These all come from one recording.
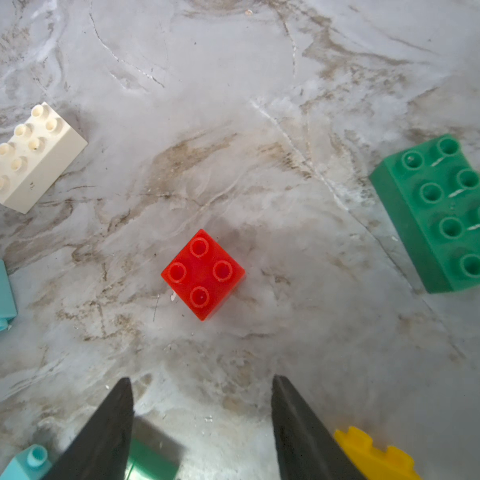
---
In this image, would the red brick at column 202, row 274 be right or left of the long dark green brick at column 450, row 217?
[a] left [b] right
[a]
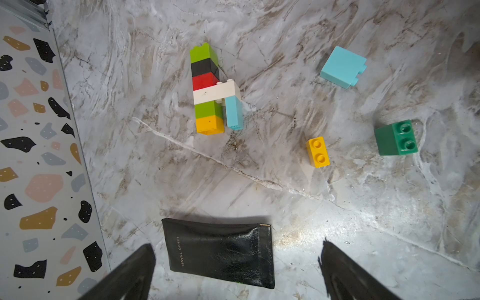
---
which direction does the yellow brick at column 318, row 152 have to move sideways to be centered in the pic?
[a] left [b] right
[a]
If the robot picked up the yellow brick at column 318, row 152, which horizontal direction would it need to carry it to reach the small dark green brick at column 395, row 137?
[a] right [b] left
[a]
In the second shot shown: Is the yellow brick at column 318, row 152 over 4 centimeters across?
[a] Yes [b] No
[b]
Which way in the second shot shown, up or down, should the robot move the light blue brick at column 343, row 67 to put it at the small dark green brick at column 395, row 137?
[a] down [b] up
[a]
